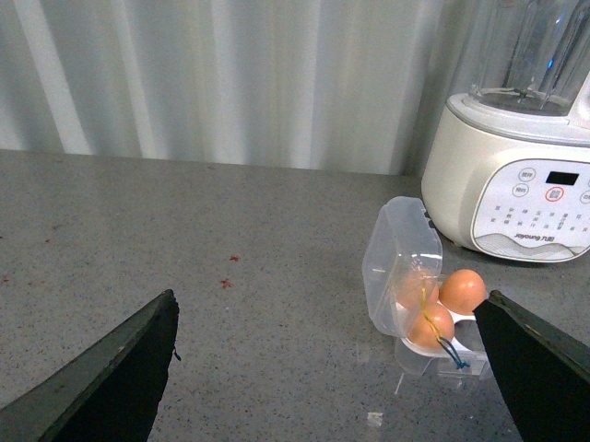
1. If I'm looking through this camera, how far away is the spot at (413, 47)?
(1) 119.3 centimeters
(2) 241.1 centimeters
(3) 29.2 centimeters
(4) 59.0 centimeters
4
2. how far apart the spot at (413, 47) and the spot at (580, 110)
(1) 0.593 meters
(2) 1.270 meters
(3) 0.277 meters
3
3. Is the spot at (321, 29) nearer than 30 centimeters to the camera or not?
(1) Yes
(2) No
2
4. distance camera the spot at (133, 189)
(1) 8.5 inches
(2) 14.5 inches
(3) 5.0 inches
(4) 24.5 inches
4
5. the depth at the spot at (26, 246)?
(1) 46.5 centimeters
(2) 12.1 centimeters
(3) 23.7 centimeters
1
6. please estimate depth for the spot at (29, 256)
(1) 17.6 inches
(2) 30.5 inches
1
